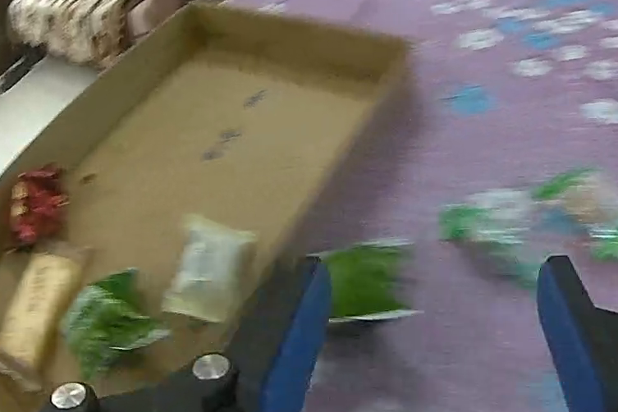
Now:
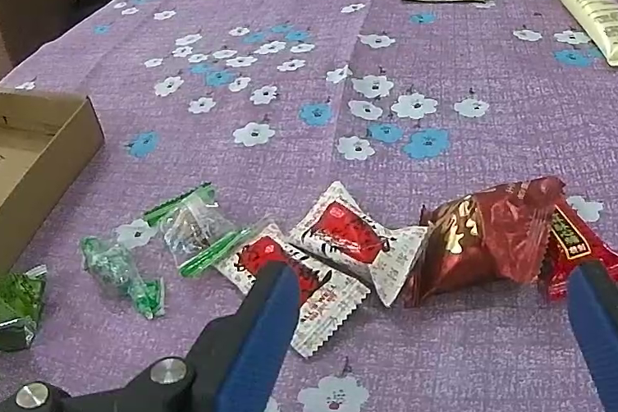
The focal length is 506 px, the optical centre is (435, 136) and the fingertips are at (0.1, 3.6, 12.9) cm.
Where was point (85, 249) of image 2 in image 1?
[458, 220]
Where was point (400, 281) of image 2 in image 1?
out of view
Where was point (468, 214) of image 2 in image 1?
out of view
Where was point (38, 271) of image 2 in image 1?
[395, 240]
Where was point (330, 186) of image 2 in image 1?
out of view
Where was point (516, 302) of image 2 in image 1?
out of view
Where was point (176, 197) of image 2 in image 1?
[555, 171]
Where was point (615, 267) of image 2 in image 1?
out of view
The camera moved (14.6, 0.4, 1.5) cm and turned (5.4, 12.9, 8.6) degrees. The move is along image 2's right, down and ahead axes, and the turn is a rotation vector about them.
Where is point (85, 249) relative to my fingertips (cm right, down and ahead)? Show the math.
Same point in image 1: (458, 220)
Lens distortion: too large to triangulate
Depth by eye ≈ 20.7 cm
Right of the camera ≈ -17.8 cm
Down from the camera ≈ 5.7 cm
Offset = (right, down, depth) - fingertips = (-17.8, 5.7, 20.7) - (0.1, 3.6, 12.9) = (-17.9, 2.1, 7.8) cm
If I closed now, would that point be between the fingertips? no
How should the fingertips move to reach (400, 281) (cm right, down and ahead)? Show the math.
Same point in image 1: out of view, so can't triangulate
Depth by eye ≈ 19.4 cm
Right of the camera ≈ -1.4 cm
Down from the camera ≈ 5.7 cm
Offset = (right, down, depth) - fingertips = (-1.4, 5.7, 19.4) - (0.1, 3.6, 12.9) = (-1.5, 2.1, 6.5) cm
If I closed now, would that point be between the fingertips? no
